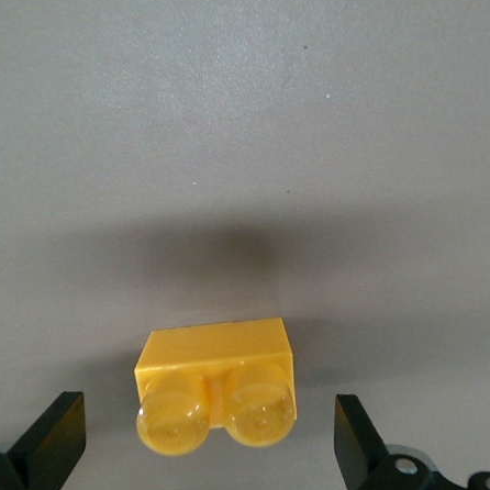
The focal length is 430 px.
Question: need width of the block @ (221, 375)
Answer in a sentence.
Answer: I'd estimate 6.2 cm.

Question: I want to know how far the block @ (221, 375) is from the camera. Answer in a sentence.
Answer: It's roughly 16.8 cm from the lens.

